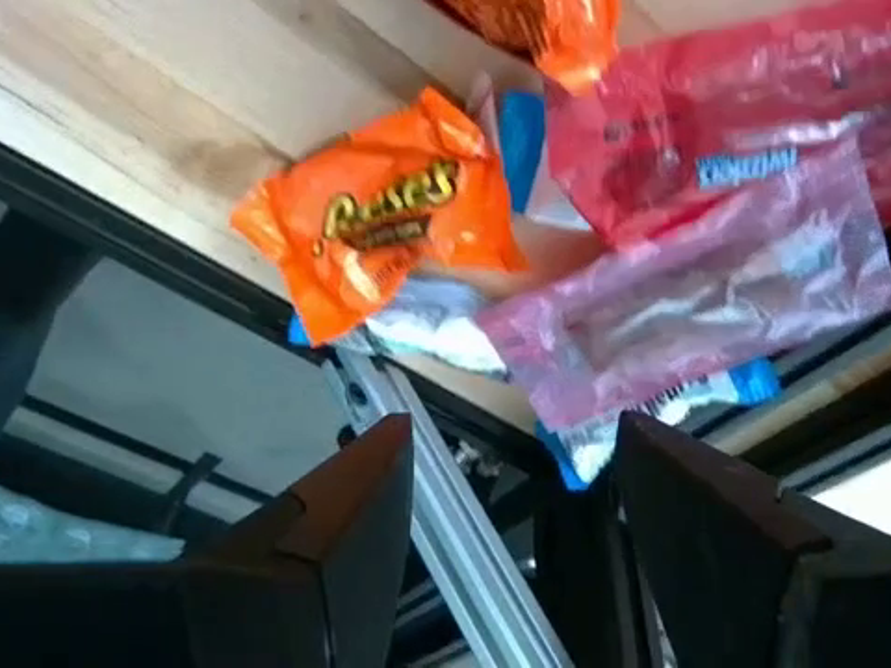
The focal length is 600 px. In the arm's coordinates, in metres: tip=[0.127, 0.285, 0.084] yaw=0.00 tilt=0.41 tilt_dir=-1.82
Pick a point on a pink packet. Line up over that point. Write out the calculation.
Pink packet: pixel (765, 275)
Going straight down, the gripper lands at: (536, 218)
Error right in the picture ≈ 0.064 m
Error up in the picture ≈ -0.012 m
Picture right, in the arm's axes = (cos(yaw), sin(yaw)) = (cos(0.00), sin(0.00)) = (1.000, 0.000)
Picture up, in the arm's axes = (-sin(yaw), cos(yaw)) = (0.000, 1.000)
Move = error right · picture right + error up · picture up = 0.064 · (1.000, 0.000) + (-0.012) · (0.000, 1.000) = (0.064, -0.012) m
Target = tip + move = (0.127, 0.285) + (0.064, -0.012) = (0.191, 0.273) m
Distance to move = √(0.064² + (-0.012)²) = 0.065 m
Already lined up (within 0.02 m)? 0.065 ≥ 0.02, so no
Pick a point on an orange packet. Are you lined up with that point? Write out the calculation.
Orange packet: pixel (390, 201)
Going straight down, the gripper lands at: (536, 218)
Error right in the picture ≈ -0.038 m
Error up in the picture ≈ 0.006 m
Picture right, in the arm's axes = (cos(yaw), sin(yaw)) = (cos(0.00), sin(0.00)) = (1.000, 0.000)
Picture up, in the arm's axes = (-sin(yaw), cos(yaw)) = (0.000, 1.000)
Move = error right · picture right + error up · picture up = -0.038 · (1.000, 0.000) + 0.006 · (0.000, 1.000) = (-0.038, 0.006) m
Target = tip + move = (0.127, 0.285) + (-0.038, 0.006) = (0.089, 0.291) m
Distance to move = √((-0.038)² + 0.006²) = 0.038 m
Lined up (within 0.02 m)? 0.038 ≥ 0.02, so no
